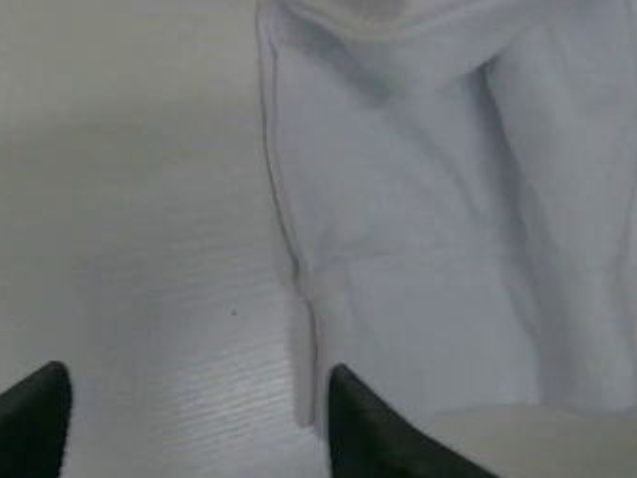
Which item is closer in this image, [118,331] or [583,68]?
[118,331]

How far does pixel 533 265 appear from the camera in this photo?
358 millimetres

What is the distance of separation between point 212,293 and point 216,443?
6.1 centimetres

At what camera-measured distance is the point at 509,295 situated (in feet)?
1.19

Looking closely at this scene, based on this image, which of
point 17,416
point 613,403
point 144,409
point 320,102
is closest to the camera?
point 17,416

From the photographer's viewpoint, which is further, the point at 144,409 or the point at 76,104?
the point at 144,409

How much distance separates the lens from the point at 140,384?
27.3 cm

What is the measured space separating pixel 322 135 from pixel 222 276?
0.07m

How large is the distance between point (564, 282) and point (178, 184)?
0.577 feet

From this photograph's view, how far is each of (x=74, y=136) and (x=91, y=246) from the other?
3.9cm

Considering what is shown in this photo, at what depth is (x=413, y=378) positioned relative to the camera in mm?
338

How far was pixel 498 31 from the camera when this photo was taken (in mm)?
265

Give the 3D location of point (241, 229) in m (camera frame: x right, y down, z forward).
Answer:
(-0.030, -0.004, 0.289)

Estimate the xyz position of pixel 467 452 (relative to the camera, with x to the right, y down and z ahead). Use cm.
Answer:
(7.1, 10.2, 35.9)

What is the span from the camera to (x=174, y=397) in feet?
0.92

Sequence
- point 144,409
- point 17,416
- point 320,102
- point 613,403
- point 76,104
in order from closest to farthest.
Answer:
point 17,416, point 76,104, point 144,409, point 320,102, point 613,403

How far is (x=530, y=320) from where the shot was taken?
0.37m

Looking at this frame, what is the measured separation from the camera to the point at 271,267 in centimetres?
29.7

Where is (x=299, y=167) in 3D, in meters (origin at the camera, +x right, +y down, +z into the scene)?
(-0.008, -0.028, 0.300)

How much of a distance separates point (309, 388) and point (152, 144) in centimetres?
12.0

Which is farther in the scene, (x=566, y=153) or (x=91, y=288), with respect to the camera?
(x=566, y=153)

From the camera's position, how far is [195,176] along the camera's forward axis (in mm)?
278

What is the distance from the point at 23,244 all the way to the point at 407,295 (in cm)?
16.5
